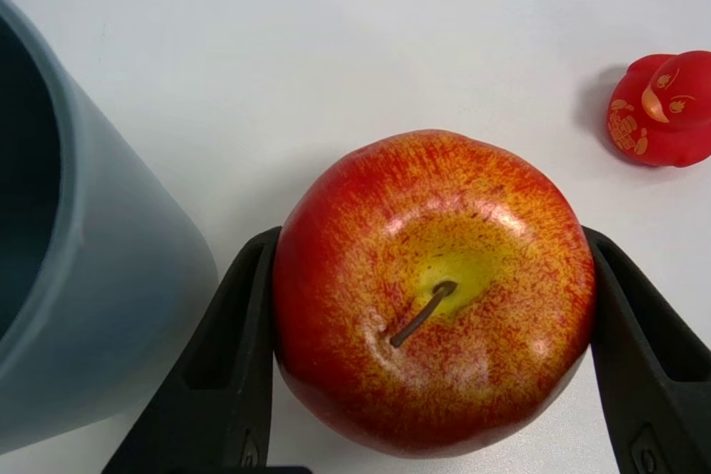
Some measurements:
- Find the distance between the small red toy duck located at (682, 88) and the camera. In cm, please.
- about 15.9 centimetres
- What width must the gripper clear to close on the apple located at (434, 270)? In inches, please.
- about 2.7 inches
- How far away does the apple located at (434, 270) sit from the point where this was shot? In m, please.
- about 0.091 metres
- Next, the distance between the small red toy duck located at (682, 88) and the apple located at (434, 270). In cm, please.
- about 13.0 centimetres
